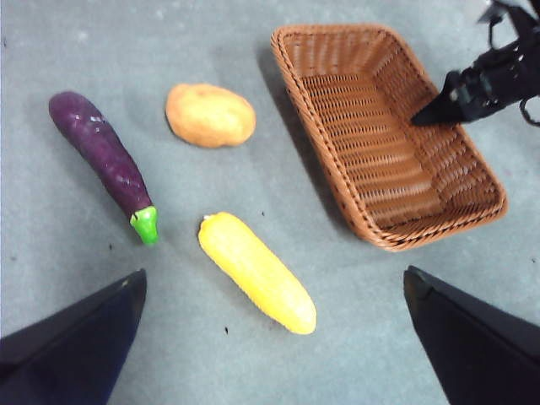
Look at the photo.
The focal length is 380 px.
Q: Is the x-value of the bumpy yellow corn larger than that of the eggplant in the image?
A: yes
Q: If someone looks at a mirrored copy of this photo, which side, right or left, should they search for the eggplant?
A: right
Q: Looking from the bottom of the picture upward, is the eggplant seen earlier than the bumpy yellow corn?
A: no
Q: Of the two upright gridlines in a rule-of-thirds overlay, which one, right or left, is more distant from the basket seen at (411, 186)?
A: left
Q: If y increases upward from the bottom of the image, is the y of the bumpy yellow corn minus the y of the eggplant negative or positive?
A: negative
